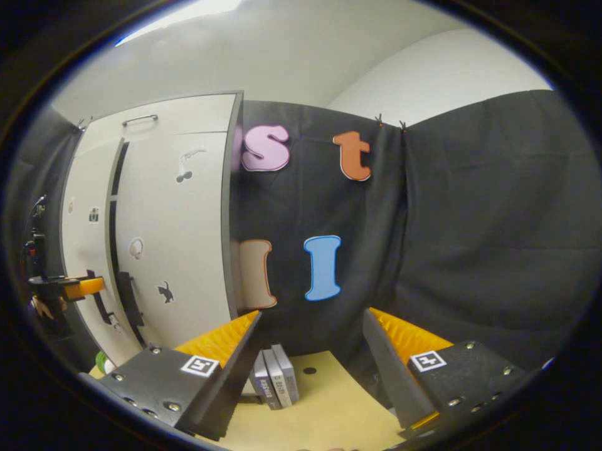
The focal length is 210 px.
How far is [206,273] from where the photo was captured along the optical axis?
1.278ft

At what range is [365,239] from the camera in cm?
86.9

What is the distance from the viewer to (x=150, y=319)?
344 millimetres

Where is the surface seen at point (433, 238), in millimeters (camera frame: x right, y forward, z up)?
(567, 728, -63)

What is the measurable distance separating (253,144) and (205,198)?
0.47 meters

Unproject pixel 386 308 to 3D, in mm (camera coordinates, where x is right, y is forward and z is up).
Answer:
(450, 915, -499)

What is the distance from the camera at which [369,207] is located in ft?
2.84

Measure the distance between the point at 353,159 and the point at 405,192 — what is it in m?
0.32

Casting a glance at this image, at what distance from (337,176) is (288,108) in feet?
1.46

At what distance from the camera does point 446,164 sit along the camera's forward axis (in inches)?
25.75

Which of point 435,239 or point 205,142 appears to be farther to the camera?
point 435,239

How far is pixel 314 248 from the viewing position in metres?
0.82

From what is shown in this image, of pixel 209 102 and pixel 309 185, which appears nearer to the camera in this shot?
pixel 209 102

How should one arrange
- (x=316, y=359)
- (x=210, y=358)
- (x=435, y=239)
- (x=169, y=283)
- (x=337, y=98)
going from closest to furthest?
(x=210, y=358)
(x=169, y=283)
(x=435, y=239)
(x=316, y=359)
(x=337, y=98)

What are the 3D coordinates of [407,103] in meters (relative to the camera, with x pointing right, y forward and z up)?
(0.751, 1.057, 1.012)

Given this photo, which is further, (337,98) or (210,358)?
(337,98)

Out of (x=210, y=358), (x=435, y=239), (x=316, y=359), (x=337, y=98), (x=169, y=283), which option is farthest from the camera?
(x=337, y=98)

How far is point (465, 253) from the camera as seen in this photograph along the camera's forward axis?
0.58m

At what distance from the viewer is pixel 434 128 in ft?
2.24

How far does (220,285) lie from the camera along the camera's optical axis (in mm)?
398

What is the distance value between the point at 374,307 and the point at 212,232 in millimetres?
872

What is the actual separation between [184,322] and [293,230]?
21.46 inches

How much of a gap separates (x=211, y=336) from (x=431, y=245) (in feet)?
2.92
